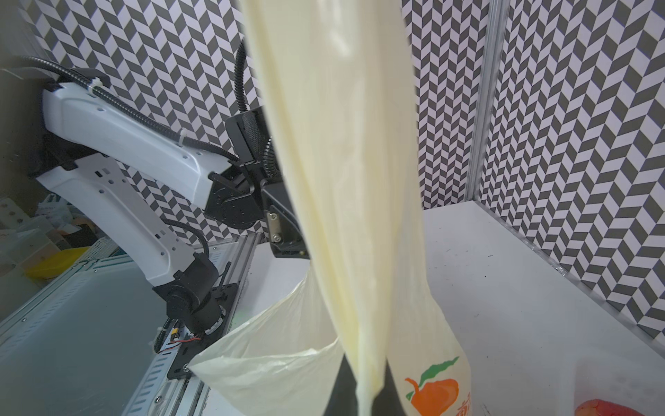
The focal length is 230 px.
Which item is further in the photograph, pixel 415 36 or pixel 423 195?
pixel 423 195

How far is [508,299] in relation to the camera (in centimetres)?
46.6

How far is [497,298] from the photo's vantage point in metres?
0.471

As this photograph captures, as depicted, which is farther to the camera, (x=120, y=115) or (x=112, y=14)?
(x=112, y=14)

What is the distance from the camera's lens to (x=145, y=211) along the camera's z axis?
1.165 feet

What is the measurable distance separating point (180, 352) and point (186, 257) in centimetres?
18.2

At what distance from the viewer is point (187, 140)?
28.5 centimetres

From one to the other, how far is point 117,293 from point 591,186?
1116 millimetres

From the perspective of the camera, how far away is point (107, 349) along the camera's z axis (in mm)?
479

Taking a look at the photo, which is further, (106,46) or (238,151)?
(106,46)

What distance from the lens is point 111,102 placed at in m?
0.267

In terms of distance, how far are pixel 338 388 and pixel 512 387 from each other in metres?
0.409

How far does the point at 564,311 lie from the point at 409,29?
659 millimetres

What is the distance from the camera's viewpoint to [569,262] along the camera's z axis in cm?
50.9

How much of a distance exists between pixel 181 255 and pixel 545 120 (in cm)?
76.6

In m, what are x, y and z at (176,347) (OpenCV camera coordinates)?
(-0.355, 0.240, 0.458)

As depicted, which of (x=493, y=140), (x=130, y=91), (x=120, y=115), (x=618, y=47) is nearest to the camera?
(x=120, y=115)

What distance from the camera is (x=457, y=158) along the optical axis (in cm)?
74.9

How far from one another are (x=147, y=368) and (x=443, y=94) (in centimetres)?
89.6

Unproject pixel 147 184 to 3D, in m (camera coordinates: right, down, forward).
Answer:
(-0.583, -0.089, 0.650)

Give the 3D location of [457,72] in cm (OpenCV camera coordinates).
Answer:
(27.7, -36.9, 62.5)

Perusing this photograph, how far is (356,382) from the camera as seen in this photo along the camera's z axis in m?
0.068

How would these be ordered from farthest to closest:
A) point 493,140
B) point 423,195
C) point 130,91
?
point 423,195 → point 493,140 → point 130,91
